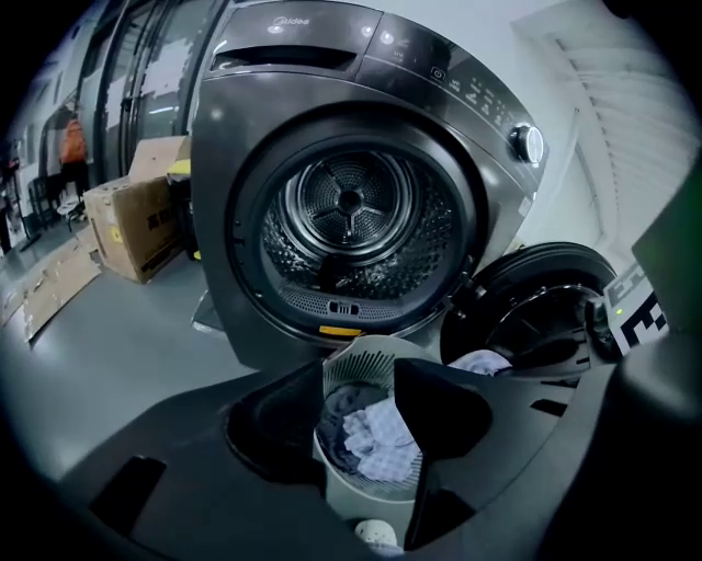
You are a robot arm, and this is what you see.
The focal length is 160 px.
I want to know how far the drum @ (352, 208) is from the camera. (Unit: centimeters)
66.0 cm
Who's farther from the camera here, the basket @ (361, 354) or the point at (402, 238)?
the point at (402, 238)
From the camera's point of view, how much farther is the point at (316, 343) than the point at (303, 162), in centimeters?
20.6 cm
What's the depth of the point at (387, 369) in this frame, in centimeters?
45.8 cm
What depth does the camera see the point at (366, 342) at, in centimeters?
38.9 cm
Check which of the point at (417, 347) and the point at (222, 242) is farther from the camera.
the point at (417, 347)
